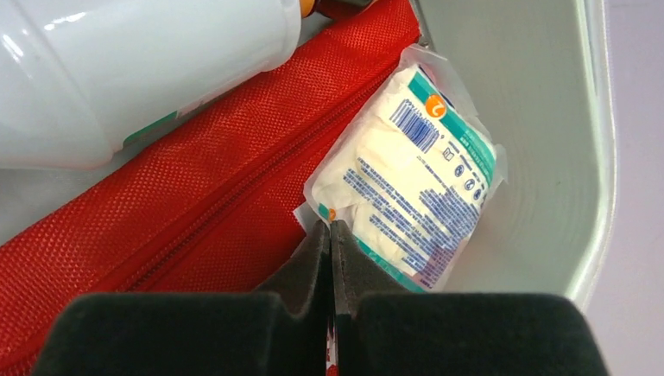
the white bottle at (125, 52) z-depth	7 centimetres.
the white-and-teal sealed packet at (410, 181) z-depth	15 centimetres.
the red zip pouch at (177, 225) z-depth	10 centimetres.
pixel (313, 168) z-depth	14 centimetres.
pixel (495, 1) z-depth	16 centimetres.
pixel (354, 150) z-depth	14 centimetres.
